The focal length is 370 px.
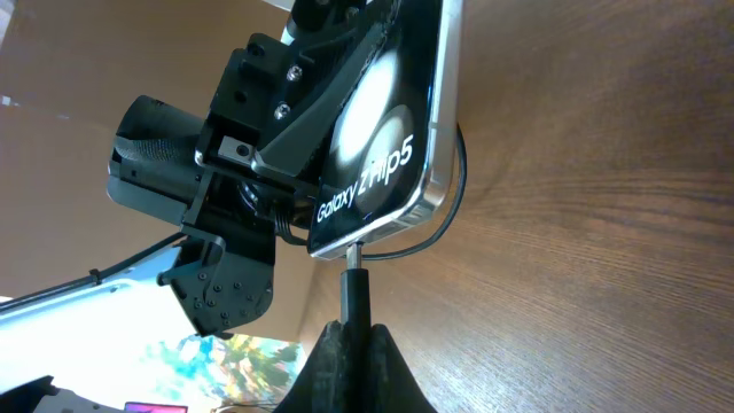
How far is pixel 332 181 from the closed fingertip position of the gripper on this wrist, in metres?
0.054

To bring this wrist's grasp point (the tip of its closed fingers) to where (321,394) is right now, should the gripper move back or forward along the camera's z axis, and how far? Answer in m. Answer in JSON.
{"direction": "back", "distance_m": 0.035}

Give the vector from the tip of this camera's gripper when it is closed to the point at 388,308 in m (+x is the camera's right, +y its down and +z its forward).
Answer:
(0.035, 0.110, 0.432)

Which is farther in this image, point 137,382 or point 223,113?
point 137,382

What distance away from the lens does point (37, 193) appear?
2.580 feet

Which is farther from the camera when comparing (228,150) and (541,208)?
(541,208)

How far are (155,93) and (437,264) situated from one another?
2.499 ft

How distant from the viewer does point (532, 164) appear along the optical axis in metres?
0.332

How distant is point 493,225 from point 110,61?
2.896ft

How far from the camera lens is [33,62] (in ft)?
2.546

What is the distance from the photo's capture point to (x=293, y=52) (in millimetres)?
174

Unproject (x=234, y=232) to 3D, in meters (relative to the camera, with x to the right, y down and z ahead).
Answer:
(-0.093, 0.019, 0.267)

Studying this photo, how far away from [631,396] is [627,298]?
0.055m

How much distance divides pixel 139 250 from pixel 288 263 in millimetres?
341

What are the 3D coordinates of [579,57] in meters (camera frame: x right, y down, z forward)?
(0.182, -0.124, 0.311)

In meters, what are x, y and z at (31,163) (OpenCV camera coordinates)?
(-0.705, -0.090, 0.782)

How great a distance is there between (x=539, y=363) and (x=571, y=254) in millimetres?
85

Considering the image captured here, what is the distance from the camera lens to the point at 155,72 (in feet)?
2.739

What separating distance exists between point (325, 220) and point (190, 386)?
2703 mm

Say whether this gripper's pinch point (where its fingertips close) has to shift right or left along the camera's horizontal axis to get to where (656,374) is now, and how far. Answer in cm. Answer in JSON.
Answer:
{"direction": "right", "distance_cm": 16.3}

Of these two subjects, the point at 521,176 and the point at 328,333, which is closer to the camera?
the point at 328,333

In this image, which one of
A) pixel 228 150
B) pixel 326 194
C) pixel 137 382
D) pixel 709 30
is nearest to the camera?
pixel 326 194

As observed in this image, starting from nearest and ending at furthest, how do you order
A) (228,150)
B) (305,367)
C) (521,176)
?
1. (305,367)
2. (228,150)
3. (521,176)

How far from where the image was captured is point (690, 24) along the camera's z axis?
0.234m

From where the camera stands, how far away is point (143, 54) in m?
0.826

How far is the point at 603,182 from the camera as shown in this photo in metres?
0.262

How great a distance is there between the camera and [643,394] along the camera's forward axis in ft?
0.682
